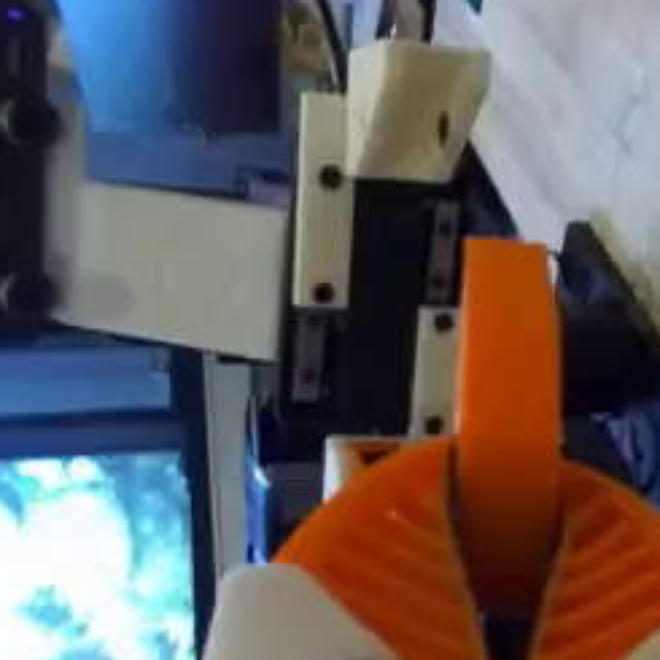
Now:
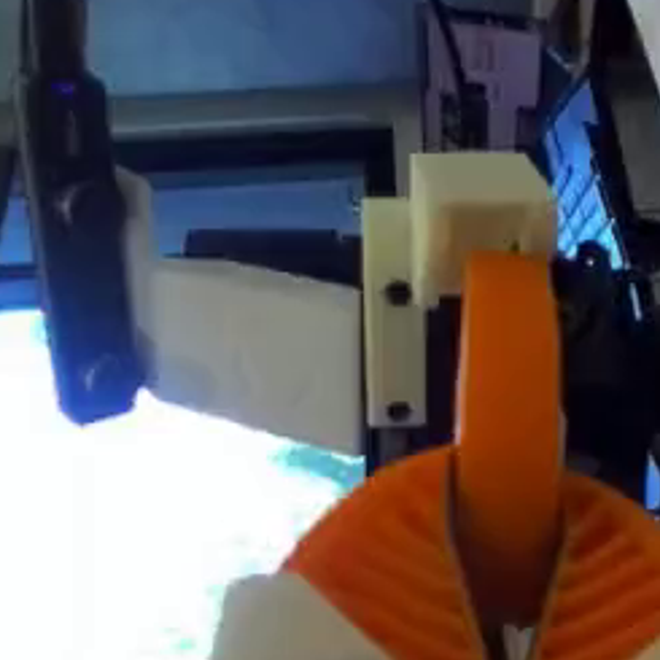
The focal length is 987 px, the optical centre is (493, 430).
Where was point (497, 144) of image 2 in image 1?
hidden
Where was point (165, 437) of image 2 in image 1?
out of view
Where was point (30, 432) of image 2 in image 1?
out of view
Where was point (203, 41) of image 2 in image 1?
out of view
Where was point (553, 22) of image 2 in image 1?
hidden
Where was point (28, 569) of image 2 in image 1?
out of view
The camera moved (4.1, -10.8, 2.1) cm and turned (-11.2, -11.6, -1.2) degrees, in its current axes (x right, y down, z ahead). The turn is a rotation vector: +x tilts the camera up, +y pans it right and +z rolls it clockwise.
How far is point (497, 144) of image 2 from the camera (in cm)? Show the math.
Match in image 1: hidden, so can't triangulate
Estimated depth ≈ 192.7 cm
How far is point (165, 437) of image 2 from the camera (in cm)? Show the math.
Match in image 1: out of view, so can't triangulate
Estimated depth ≈ 300.6 cm
